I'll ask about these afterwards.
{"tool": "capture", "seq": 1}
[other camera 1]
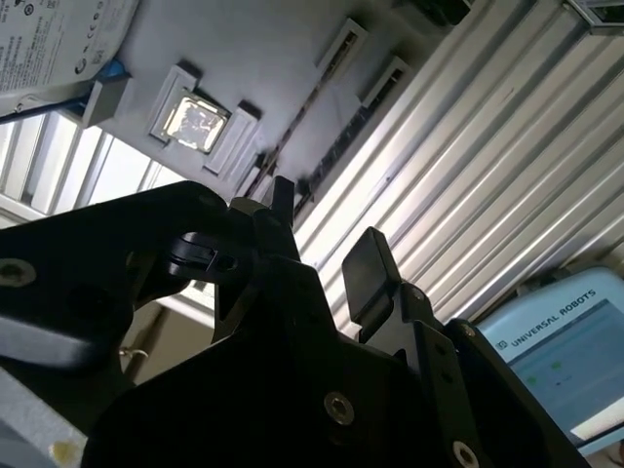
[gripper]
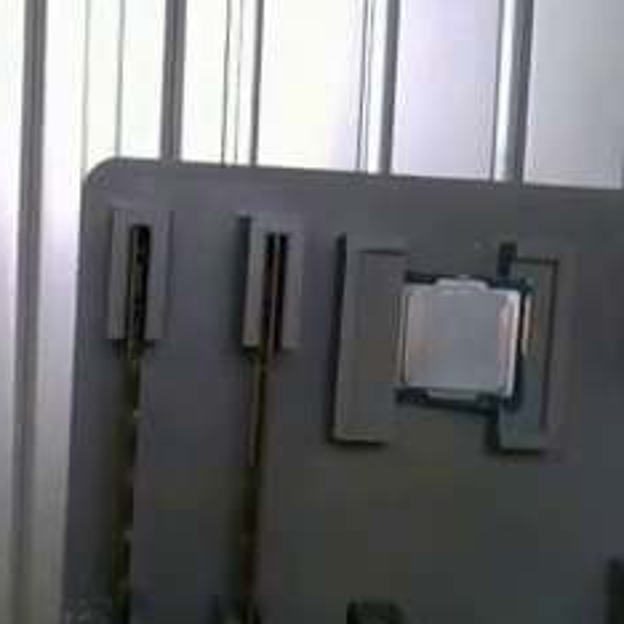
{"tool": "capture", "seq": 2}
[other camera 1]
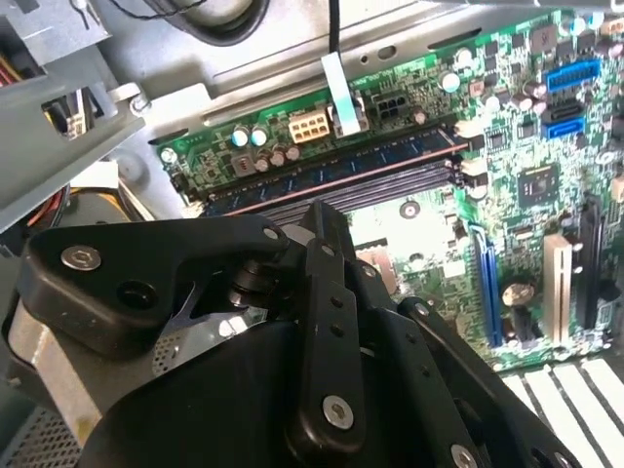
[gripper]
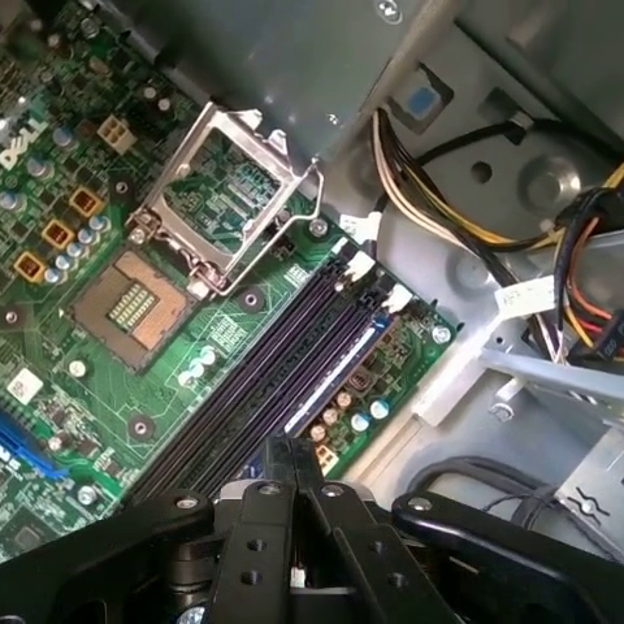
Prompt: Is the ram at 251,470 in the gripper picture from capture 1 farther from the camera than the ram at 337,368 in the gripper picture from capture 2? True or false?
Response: True

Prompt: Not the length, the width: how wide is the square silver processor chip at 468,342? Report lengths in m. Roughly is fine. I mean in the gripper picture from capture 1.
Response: 0.03m

